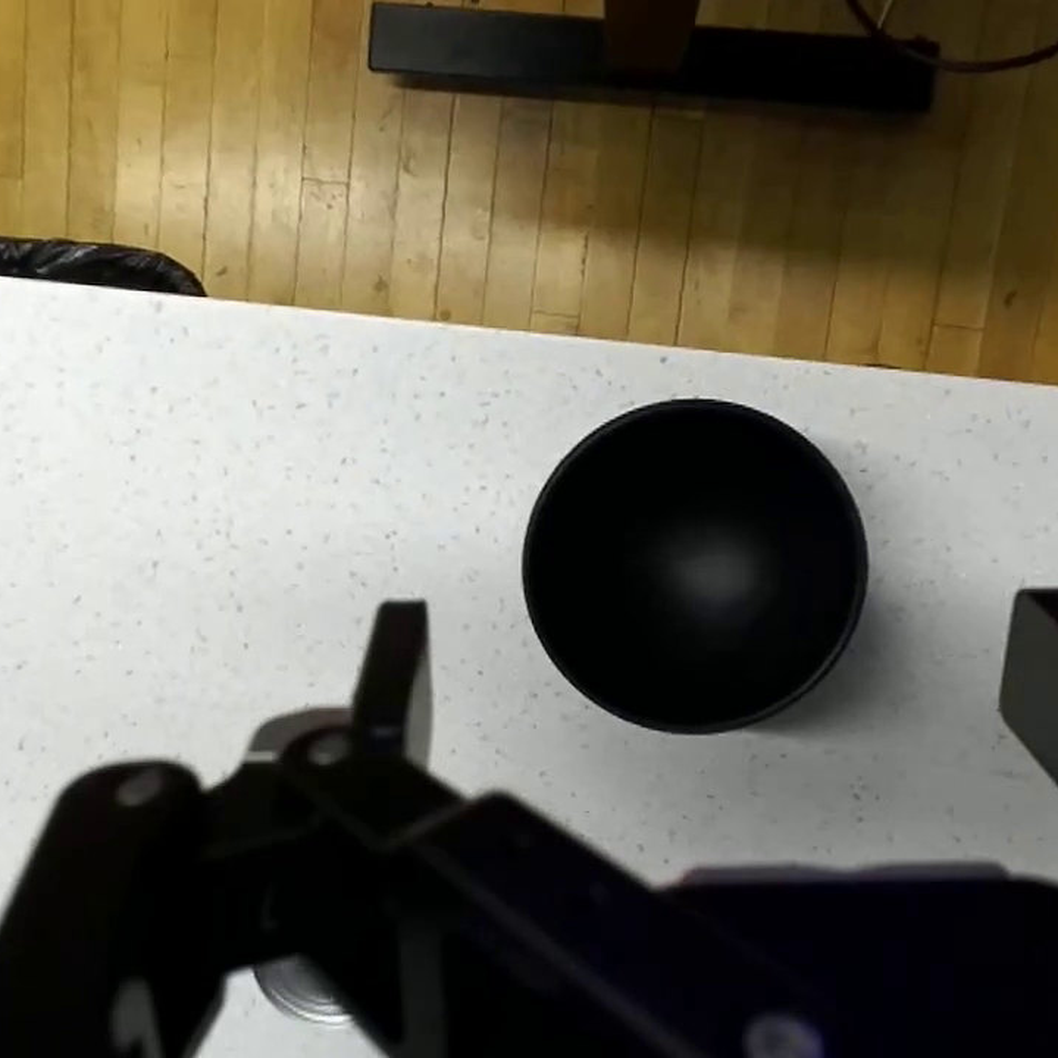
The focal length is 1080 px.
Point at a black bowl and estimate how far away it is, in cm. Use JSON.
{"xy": [697, 566], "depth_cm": 44.2}
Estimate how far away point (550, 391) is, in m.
0.44
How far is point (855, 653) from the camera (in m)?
0.45
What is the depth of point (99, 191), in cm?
133.2
